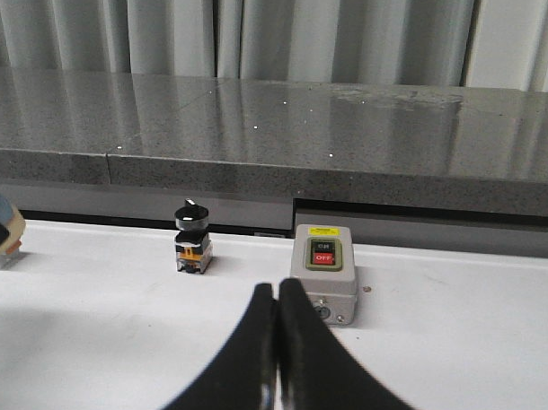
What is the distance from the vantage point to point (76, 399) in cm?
32.2

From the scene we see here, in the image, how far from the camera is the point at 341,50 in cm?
105.2

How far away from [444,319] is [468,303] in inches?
1.54

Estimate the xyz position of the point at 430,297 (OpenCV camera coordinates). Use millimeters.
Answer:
(153, 90, 437)

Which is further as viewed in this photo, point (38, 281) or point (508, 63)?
point (508, 63)

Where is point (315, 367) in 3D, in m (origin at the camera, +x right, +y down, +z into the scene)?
(0.007, 0.027, 0.074)

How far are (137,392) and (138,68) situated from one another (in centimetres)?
93.9

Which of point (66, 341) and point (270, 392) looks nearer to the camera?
point (270, 392)

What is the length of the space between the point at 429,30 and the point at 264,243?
2.463ft

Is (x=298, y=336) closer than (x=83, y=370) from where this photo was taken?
Yes

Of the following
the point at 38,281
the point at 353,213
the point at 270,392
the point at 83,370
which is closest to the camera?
the point at 270,392

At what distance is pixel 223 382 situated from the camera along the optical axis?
0.07 m

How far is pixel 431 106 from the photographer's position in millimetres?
817

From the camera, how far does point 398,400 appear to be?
2.58 inches

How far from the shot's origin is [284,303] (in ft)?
0.32

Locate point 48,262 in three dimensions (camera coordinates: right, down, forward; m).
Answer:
(-0.243, 0.062, 0.483)

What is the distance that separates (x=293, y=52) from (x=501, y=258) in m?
0.75

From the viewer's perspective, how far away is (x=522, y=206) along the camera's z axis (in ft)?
1.55

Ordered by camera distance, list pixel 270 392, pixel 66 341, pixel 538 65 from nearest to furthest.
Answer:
pixel 270 392, pixel 66 341, pixel 538 65

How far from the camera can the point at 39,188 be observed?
0.56m

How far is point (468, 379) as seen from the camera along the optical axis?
346 millimetres

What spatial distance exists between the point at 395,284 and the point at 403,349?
92 millimetres

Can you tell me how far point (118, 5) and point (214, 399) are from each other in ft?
3.83
